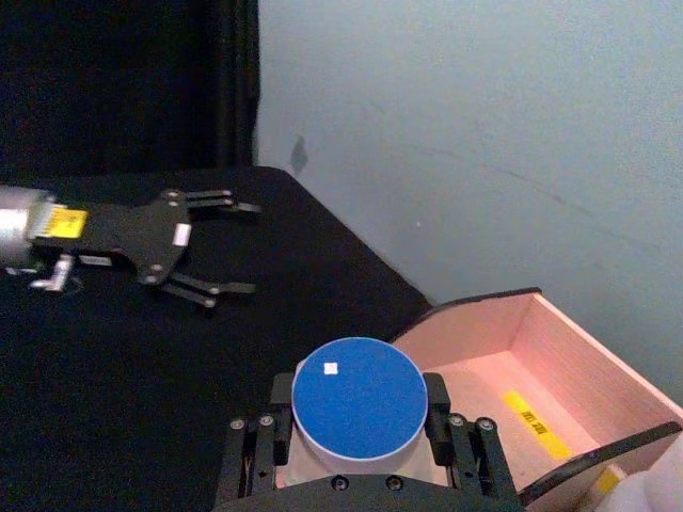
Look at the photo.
(1) What's the camera depth reading for the surface at (359,145)?
Solution: 23.3 inches.
(2) Check whether the surface at (132,194) lies at a greater depth than the blue lid at (360,398). (Y/N)
Solution: Y.
(3) Checking: how far is the surface at (364,209) from my camera right now?
Solution: 24.1 inches.
